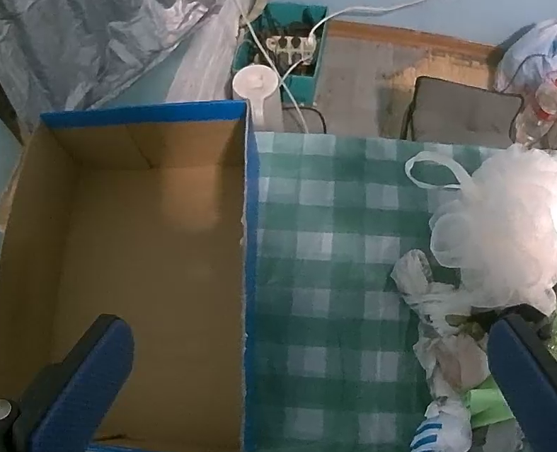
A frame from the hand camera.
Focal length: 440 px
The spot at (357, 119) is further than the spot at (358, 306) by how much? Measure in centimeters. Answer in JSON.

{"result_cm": 91.4}

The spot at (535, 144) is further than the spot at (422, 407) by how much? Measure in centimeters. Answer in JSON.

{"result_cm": 86.8}

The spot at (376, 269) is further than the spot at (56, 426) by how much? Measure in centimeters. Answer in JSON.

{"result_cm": 35.0}

